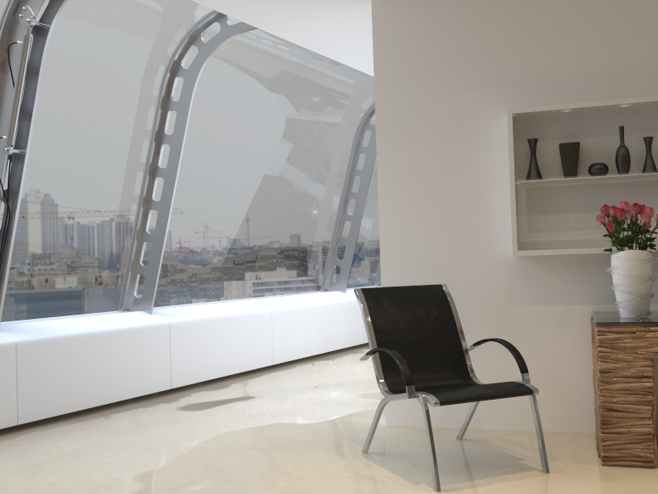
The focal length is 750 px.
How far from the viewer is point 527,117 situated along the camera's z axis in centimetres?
466

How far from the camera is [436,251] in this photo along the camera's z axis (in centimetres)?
500

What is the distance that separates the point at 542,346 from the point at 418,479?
1.42 m

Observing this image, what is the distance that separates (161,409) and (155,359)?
0.61 m

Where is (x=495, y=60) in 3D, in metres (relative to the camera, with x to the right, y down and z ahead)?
(1.09, -1.21, 4.89)

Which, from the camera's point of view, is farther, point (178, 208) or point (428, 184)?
point (178, 208)

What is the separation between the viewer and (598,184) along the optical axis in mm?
4530

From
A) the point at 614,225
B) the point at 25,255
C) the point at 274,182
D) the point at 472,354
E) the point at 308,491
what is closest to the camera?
the point at 308,491

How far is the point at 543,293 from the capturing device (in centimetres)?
478

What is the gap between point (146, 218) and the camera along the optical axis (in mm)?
6727

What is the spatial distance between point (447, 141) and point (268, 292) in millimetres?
4250

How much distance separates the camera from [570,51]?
15.6 feet

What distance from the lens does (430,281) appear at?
5.01 m

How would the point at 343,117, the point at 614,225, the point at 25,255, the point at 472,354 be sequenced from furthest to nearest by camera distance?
the point at 343,117 → the point at 25,255 → the point at 472,354 → the point at 614,225

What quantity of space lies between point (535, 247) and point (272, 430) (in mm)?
2102

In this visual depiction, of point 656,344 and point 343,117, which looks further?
point 343,117

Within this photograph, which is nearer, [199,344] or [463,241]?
[463,241]

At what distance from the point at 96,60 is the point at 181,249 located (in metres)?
2.08

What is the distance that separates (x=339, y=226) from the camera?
9715mm

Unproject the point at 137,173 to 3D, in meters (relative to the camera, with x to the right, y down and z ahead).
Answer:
(-1.67, -0.64, 6.57)

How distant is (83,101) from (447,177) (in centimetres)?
294

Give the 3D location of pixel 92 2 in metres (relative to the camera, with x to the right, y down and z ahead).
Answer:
(-1.74, -1.80, 5.53)

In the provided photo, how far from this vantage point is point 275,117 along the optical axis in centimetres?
804
